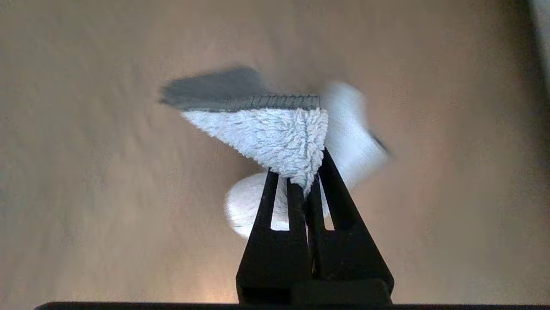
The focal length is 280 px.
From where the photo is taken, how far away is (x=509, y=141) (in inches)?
12.73

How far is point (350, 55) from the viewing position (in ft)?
0.96

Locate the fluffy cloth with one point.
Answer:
[275, 133]

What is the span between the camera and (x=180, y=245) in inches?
11.80

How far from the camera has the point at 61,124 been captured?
27.3cm

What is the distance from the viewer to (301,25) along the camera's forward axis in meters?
0.28

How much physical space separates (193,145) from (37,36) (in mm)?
179

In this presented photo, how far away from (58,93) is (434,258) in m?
0.44

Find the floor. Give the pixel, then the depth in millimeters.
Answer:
(86, 172), 281 millimeters

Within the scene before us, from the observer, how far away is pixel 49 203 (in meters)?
0.28

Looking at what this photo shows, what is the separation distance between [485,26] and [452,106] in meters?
0.09

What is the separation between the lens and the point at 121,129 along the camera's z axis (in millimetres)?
279

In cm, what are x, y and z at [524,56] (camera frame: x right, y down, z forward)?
(28.3, -11.7, 31.4)

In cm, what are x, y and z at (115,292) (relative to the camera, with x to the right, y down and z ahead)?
(-17.1, 14.2, 29.5)

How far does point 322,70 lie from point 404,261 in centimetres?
23.5

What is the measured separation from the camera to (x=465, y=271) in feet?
1.09
